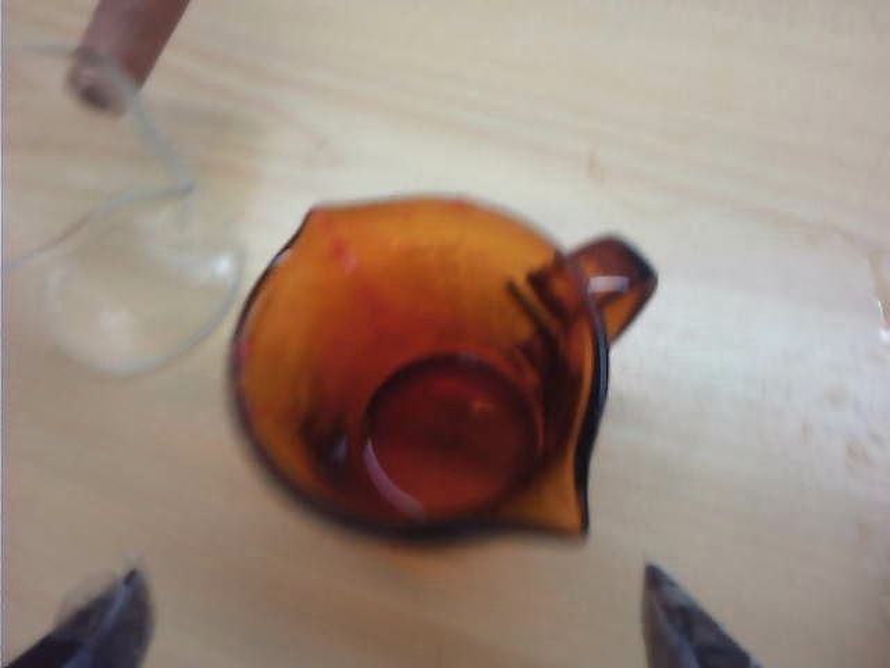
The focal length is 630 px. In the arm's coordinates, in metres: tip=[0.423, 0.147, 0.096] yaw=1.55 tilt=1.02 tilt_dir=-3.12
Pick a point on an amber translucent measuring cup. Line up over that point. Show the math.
Amber translucent measuring cup: at (467, 432)
Going straight down, the gripper lands at: (430, 602)
Gap right in the picture ≈ 0.008 m
Gap up in the picture ≈ 0.038 m
Picture right, in the arm's axes = (cos(yaw), sin(yaw)) = (cos(1.55), sin(1.55)) = (0.021, 1.000)
Picture up, in the arm's axes = (-sin(yaw), cos(yaw)) = (-1.000, 0.021)
Move = gap right × picture right + gap up × picture up = 0.008 × (0.021, 1.000) + 0.038 × (-1.000, 0.021) = (-0.038, 0.009) m
Target = tip + move = (0.423, 0.147) + (-0.038, 0.009) = (0.385, 0.156) m
Length of the move = √((-0.038)² + 0.009²) = 0.039 m
Lined up already (within 0.02 m)? 0.039 ≥ 0.02, so no
